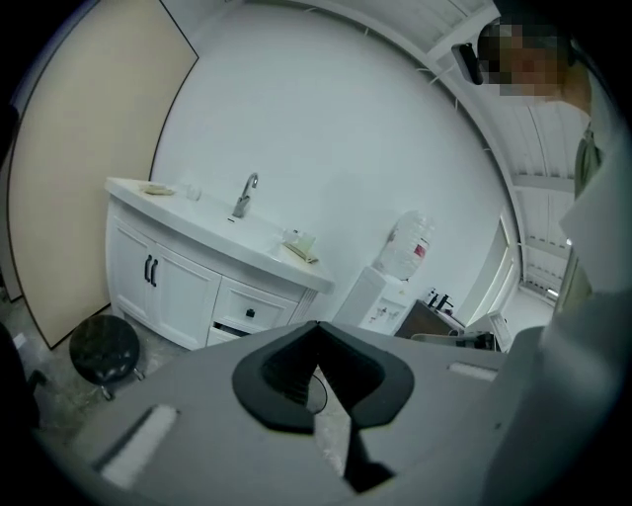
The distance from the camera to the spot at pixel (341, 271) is 104 centimeters.
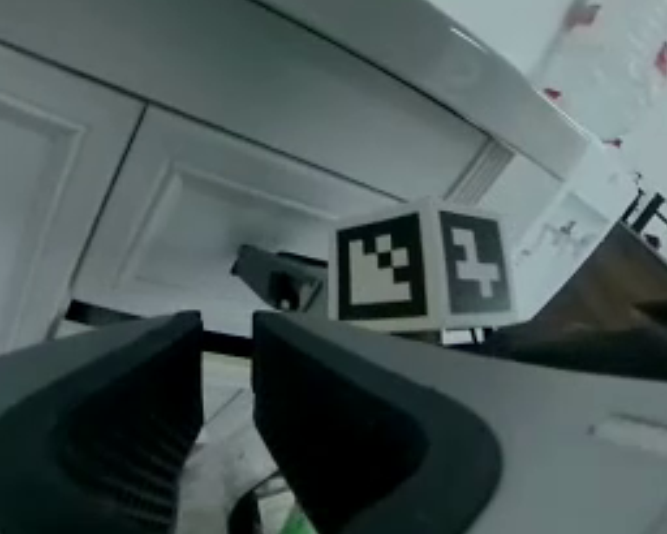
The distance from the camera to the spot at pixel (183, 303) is 38 centimeters.
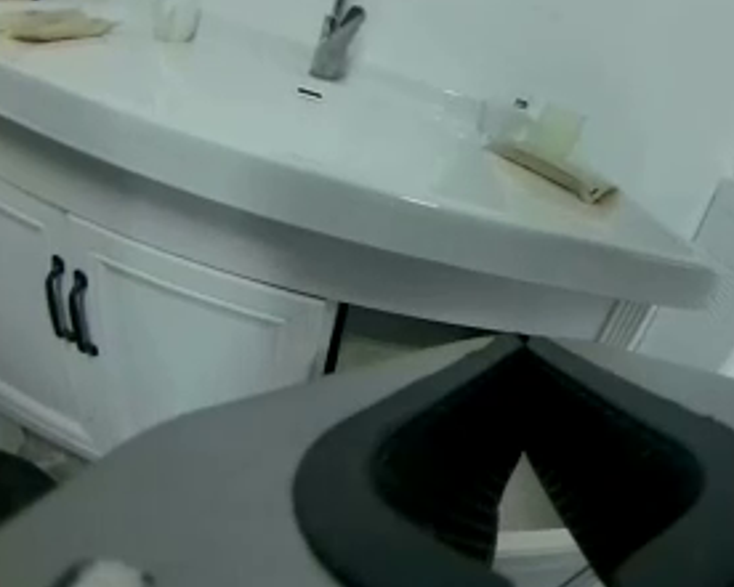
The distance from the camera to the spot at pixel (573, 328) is 40 centimeters.
